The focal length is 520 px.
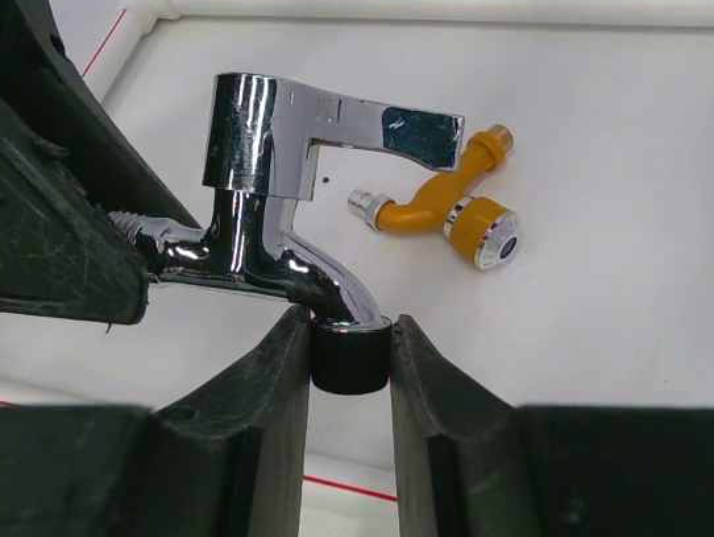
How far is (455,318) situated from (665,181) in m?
0.167

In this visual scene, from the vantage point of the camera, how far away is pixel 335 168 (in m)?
0.374

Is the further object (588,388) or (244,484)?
(588,388)

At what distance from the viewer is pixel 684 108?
0.354 m

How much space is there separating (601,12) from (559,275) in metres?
0.231

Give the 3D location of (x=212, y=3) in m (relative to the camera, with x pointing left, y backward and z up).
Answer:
(0.132, -0.466, 0.242)

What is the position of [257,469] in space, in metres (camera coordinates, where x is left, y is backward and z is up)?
(0.013, -0.068, -0.027)

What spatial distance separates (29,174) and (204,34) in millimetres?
423

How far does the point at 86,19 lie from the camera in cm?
51.7

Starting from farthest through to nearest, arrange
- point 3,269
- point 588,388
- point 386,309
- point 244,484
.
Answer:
point 386,309
point 588,388
point 3,269
point 244,484

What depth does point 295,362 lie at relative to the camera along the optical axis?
4.17 inches

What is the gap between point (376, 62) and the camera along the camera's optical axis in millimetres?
422

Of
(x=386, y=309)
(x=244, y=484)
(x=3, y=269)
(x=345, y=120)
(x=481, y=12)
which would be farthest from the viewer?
(x=481, y=12)

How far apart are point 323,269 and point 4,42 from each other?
0.105 meters

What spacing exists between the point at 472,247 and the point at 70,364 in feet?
0.860

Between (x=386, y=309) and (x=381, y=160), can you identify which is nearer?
(x=386, y=309)

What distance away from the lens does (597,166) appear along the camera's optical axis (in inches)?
13.43

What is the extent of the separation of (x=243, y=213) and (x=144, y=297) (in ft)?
0.098

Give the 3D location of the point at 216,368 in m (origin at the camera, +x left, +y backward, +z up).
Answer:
(0.085, -0.312, -0.060)

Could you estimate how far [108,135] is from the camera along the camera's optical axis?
0.466 ft

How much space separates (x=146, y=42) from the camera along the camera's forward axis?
48.0 centimetres

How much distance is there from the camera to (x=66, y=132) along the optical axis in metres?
0.139

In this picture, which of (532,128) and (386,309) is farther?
(532,128)
